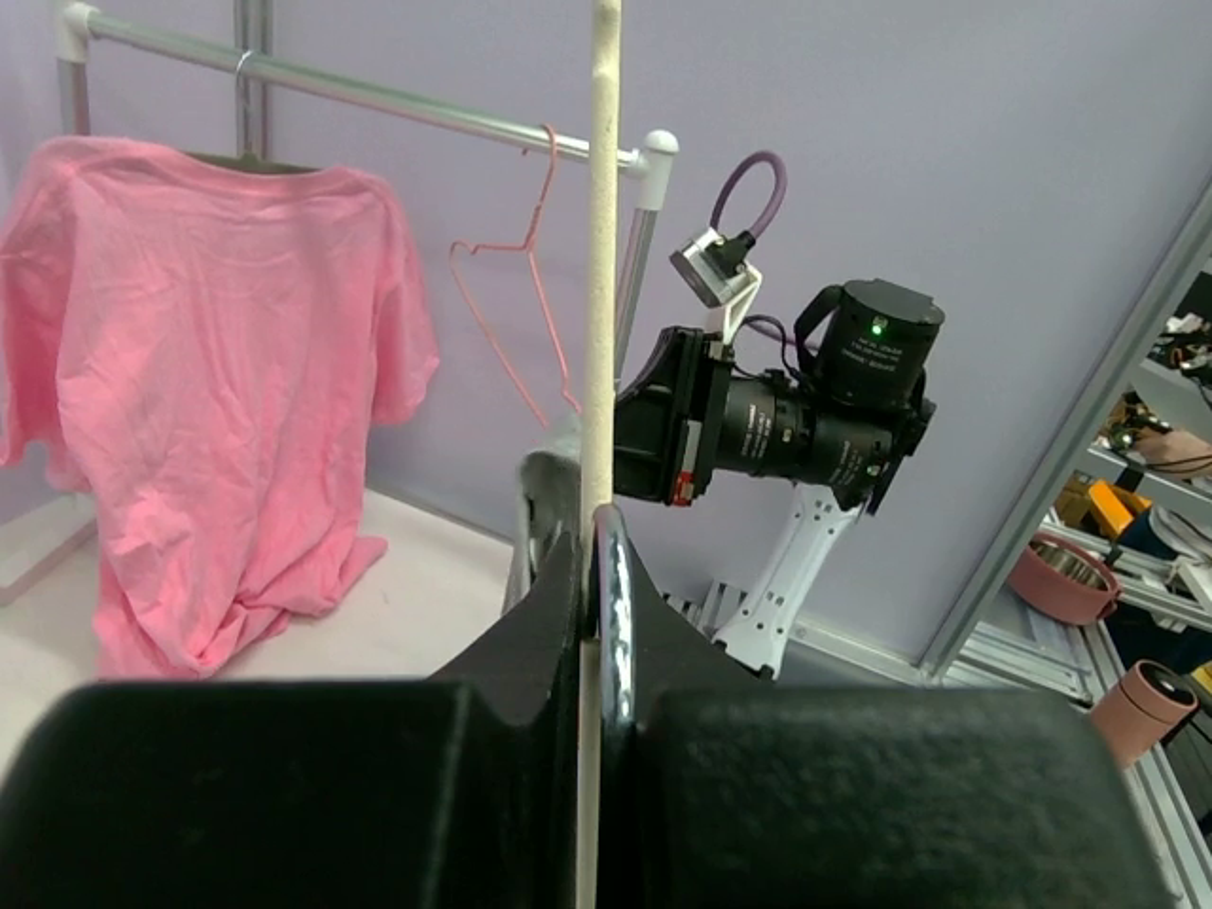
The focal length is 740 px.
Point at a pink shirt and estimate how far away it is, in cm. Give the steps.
Pixel: (213, 330)
Edges: (218, 167), (218, 667)
Size in the image = 667 − 167 = 500 px
True size ≈ 43.5 cm
Depth = focal length × true size / size in the image = 740 × 43.5 / 500 = 64.4 cm
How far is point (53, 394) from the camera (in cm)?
56.9
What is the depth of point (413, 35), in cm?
82.5
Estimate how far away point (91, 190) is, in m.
0.540
